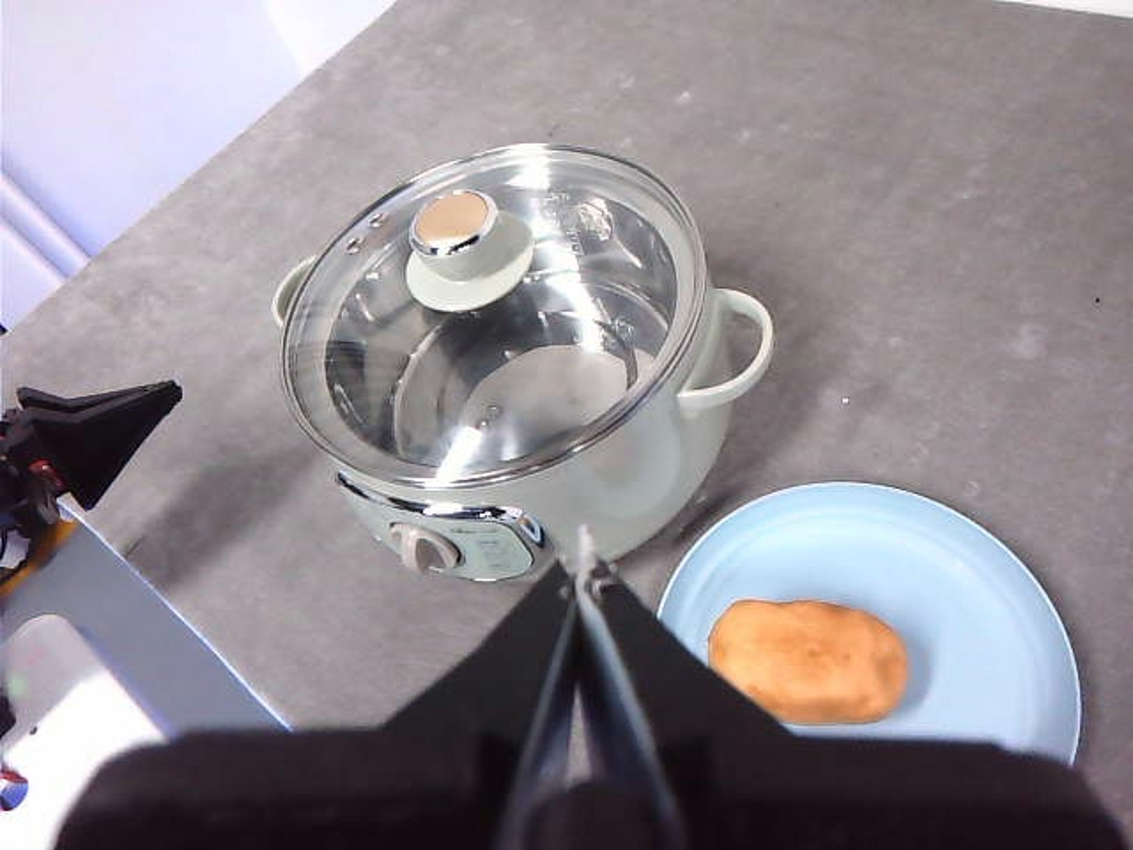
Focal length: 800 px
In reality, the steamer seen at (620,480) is 0.238 metres wide.
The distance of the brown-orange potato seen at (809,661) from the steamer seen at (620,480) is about 0.124 metres.
